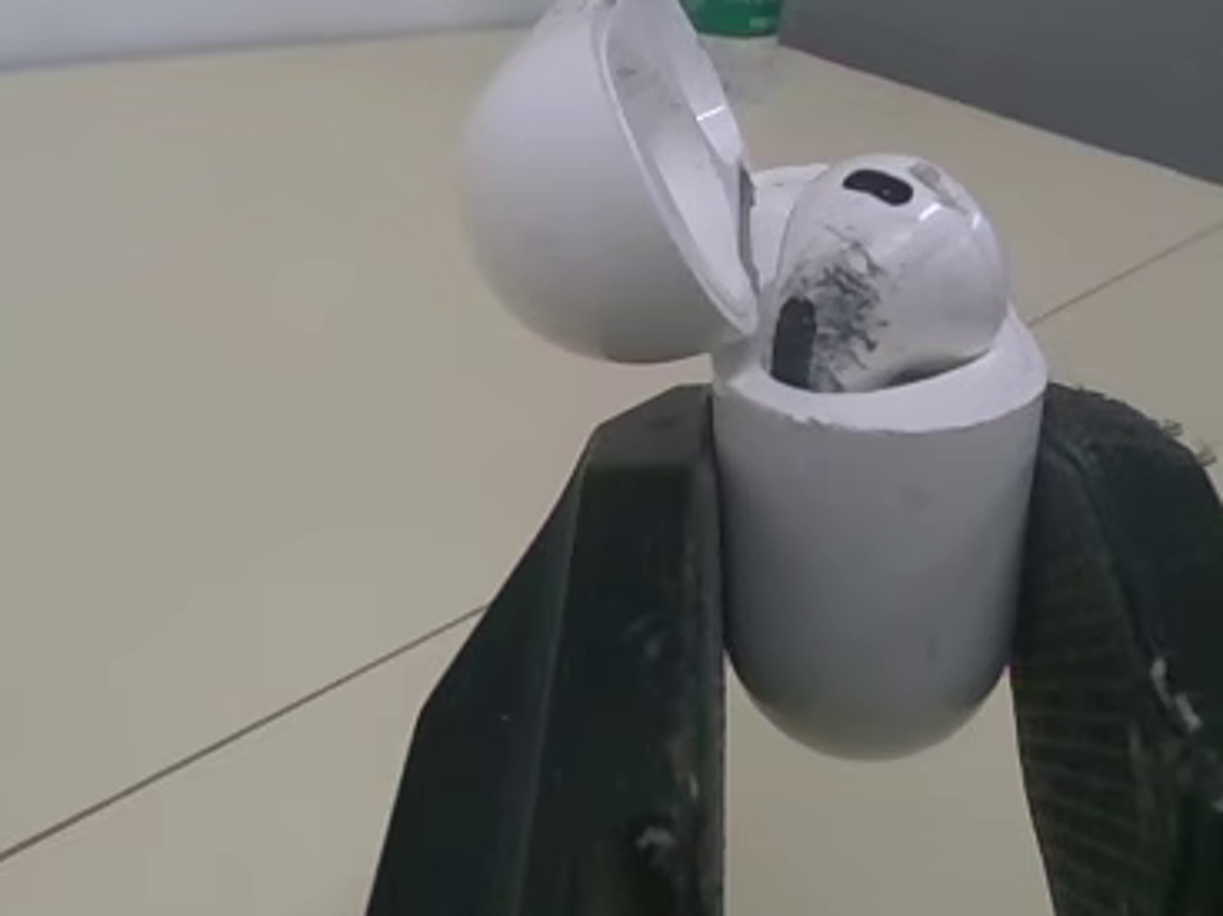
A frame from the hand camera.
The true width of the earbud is 13 mm.
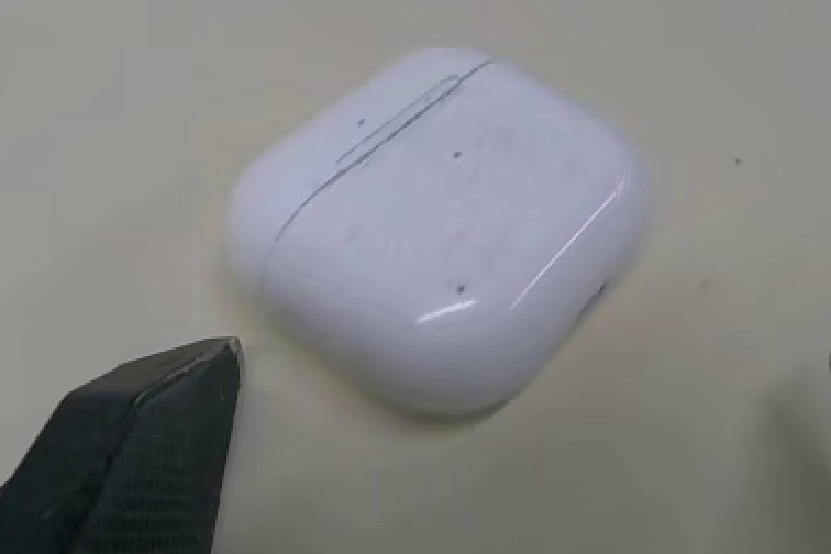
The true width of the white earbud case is 45 mm.
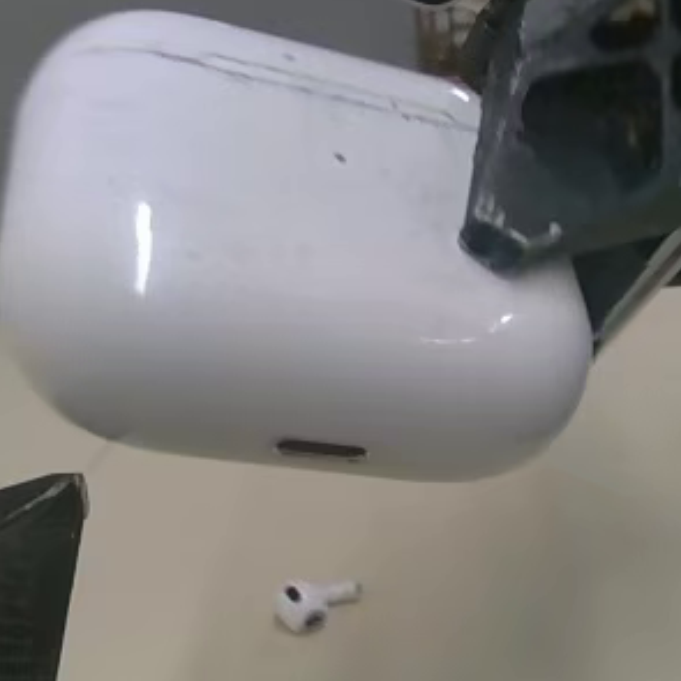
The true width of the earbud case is 58 mm.
